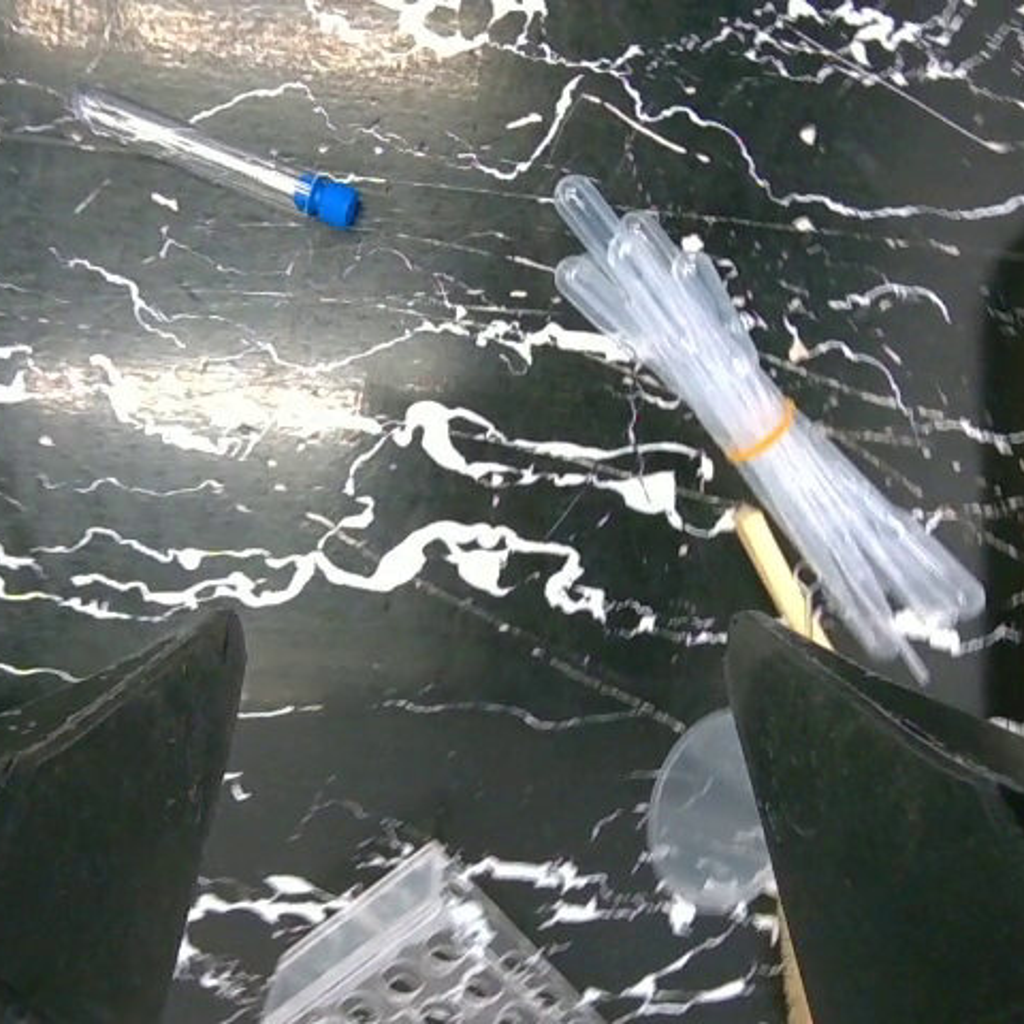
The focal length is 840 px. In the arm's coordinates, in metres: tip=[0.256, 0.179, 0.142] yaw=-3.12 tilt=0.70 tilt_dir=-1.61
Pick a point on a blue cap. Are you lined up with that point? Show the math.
Blue cap: at (333, 201)
Where the gripper would land, going straight down: (465, 512)
Error right in the image ≈ -0.038 m
Error up in the image ≈ 0.097 m
Image right, in the arm's axes = (cos(yaw), sin(yaw)) = (cos(-3.12), sin(-3.12)) = (-1.000, -0.022)
Image up, in the arm's axes = (-sin(yaw), cos(yaw)) = (0.022, -1.000)
Move = error right * image right + error up * image up = -0.038 * (-1.000, -0.022) + 0.097 * (0.022, -1.000) = (0.040, -0.096) m
Goal = tip + move = (0.256, 0.179) + (0.040, -0.096) = (0.296, 0.083) m
Distance to move = sqrt(0.040^2 + (-0.096)^2) = 0.104 m
Lined up (within 0.02 m)? 0.104 >= 0.02, so no
